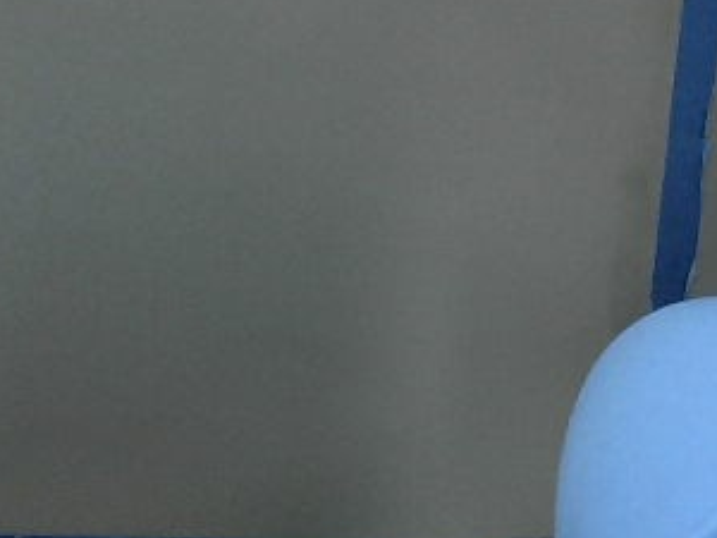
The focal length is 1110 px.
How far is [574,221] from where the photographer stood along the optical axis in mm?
233

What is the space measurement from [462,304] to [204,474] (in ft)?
0.21

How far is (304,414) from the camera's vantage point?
238mm

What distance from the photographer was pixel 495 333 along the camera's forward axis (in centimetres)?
23.6

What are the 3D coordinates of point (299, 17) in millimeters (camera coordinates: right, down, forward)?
(-12, -51, 227)

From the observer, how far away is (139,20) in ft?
0.74

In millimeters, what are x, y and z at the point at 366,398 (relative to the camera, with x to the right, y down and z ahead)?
(2, 27, 237)

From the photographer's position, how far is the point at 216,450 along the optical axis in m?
0.24

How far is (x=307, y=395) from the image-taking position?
0.778 ft

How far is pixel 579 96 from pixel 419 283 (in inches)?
2.05

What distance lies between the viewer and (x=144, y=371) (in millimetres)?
236

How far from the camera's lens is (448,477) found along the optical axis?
0.24 metres

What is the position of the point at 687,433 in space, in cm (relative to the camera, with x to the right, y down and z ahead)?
(4.6, 2.3, 15.3)

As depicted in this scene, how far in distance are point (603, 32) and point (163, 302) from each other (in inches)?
4.23

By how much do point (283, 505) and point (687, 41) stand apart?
0.13 meters

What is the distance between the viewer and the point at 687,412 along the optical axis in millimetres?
160

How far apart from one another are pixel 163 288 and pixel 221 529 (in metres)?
0.05

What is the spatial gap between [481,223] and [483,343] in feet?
0.08
